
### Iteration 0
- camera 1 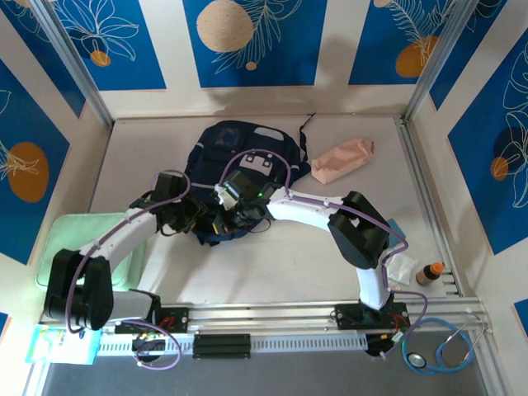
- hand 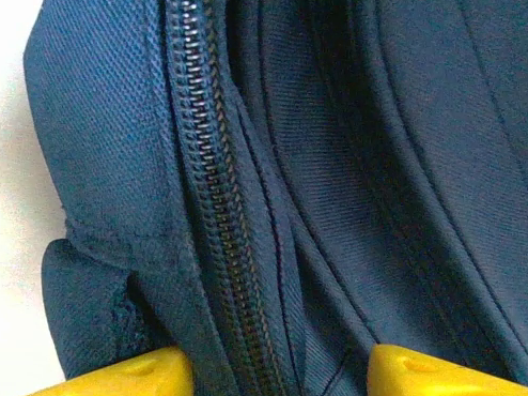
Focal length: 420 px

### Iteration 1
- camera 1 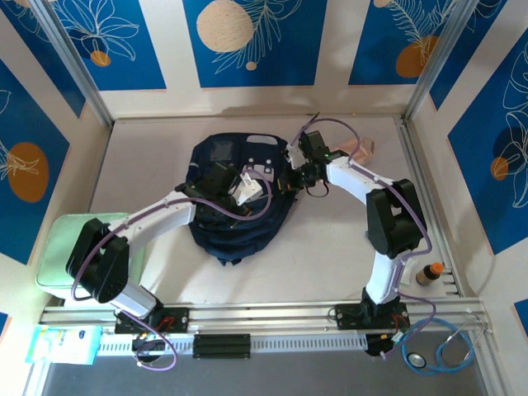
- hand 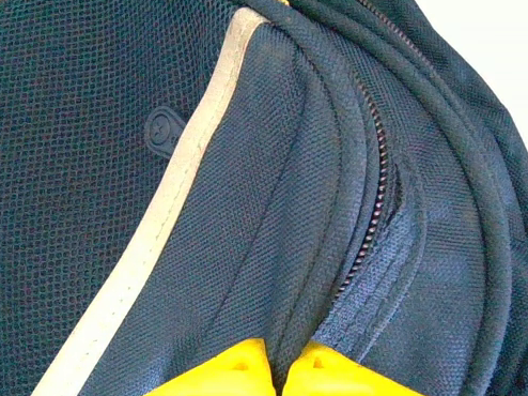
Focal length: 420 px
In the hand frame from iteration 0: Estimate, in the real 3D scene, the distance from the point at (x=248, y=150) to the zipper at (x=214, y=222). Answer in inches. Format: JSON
{"estimate_in": 0.6}

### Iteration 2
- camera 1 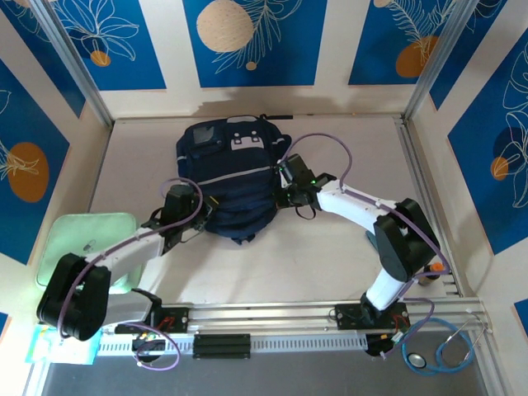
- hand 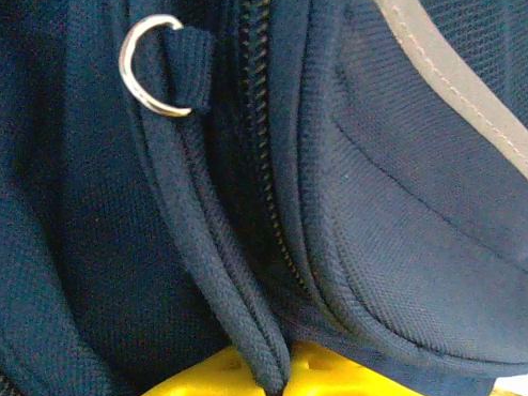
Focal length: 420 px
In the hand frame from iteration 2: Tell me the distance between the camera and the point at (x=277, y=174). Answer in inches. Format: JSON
{"estimate_in": 2.6}
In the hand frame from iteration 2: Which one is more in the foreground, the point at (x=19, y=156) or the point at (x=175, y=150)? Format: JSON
{"estimate": "point at (x=175, y=150)"}
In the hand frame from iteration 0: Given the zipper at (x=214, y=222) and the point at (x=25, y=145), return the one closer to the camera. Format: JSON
{"estimate": "zipper at (x=214, y=222)"}
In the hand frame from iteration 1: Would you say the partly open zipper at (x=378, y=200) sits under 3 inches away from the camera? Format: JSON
{"estimate": false}
